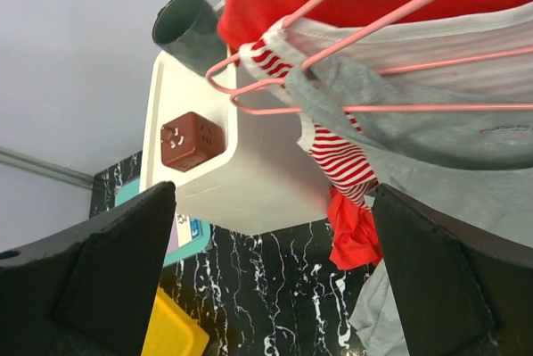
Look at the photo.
If this photo were mirrored left to right, would the part of the grey knit garment near (481,167) end up on the right half?
Answer:
no
Should the camera pan left to bring the grey knit garment near (481,167) to the centre of the shot?
Answer:
no
